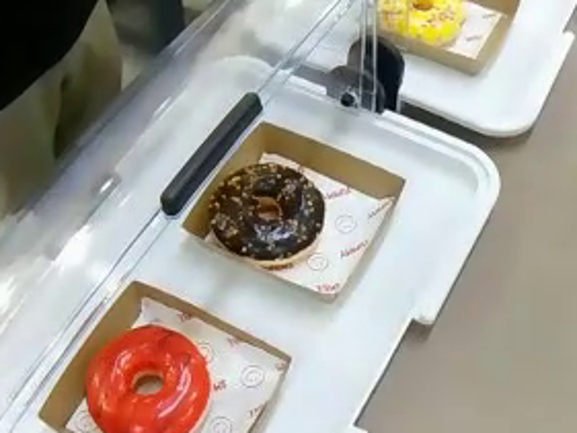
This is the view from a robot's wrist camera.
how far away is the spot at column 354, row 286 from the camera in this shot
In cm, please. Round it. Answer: 59 cm.
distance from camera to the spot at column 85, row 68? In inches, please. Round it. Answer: About 40 in.
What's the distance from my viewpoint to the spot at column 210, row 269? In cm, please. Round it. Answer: 60 cm.
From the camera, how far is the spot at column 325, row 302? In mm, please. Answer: It's roughly 577 mm from the lens.
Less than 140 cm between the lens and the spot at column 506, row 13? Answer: Yes
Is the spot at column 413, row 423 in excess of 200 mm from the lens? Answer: Yes
